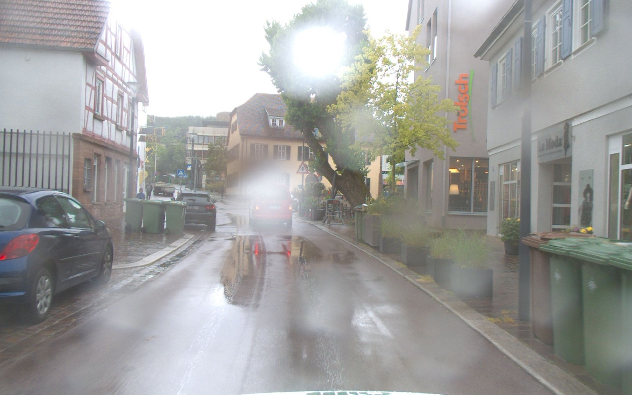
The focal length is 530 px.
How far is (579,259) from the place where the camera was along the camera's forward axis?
15.3ft

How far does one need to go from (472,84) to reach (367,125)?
32.3 ft

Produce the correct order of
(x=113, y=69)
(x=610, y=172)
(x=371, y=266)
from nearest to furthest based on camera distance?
(x=610, y=172)
(x=371, y=266)
(x=113, y=69)

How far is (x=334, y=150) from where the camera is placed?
78.5ft

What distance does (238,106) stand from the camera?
63.2 metres

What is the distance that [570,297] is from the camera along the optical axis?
4.81 metres

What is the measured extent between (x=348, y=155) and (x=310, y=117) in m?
2.34

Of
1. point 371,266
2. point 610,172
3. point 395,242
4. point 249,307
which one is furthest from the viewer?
point 395,242

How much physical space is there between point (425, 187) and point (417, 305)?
1983cm

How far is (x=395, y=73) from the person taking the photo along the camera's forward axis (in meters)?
15.7

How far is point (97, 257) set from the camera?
8.04m

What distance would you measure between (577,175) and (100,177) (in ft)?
55.5

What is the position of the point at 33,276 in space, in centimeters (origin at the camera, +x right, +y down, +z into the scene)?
(-315, 85, 582)

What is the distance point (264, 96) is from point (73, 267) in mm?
61422

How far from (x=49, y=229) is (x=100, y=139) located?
15700 millimetres

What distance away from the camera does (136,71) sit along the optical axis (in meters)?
25.6

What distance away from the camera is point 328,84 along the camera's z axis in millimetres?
21954

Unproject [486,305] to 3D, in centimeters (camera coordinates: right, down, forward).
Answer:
(233, 150, 751)

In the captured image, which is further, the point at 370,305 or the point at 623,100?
the point at 623,100

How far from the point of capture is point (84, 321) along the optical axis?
6232 mm

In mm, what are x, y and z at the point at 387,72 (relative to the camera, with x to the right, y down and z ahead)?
(2018, -3547, 16256)

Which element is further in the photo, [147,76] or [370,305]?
[147,76]

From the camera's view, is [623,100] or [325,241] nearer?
[623,100]
